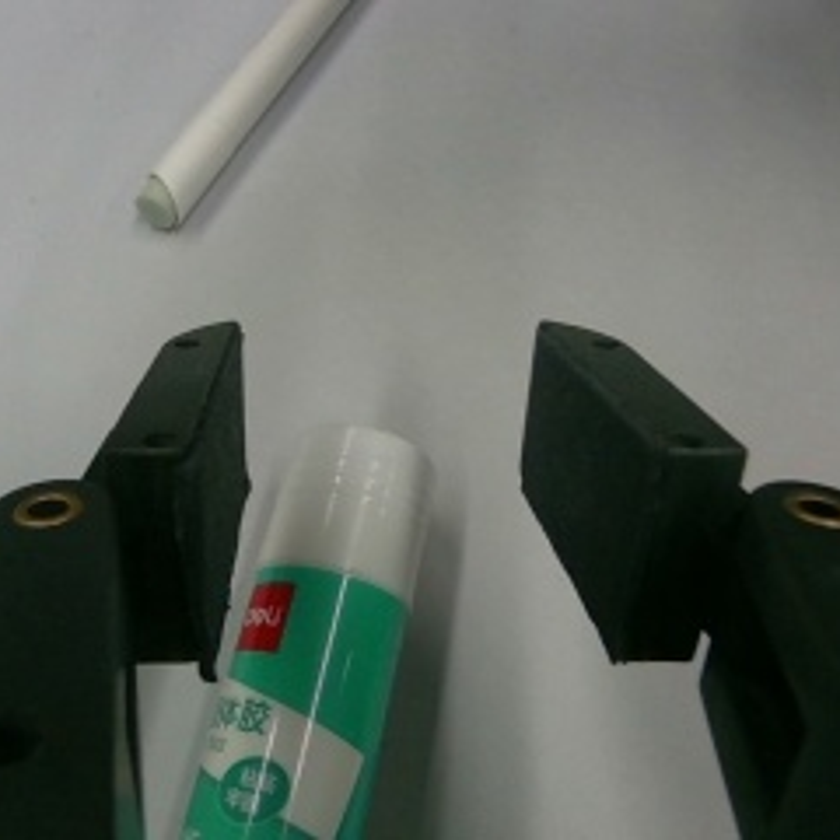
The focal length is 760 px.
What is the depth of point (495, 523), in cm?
14.4
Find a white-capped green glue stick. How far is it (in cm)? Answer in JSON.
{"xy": [288, 761], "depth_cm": 10.2}
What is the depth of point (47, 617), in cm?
6.1
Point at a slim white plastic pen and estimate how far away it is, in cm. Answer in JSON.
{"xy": [180, 180], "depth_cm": 17.7}
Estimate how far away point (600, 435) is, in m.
0.087
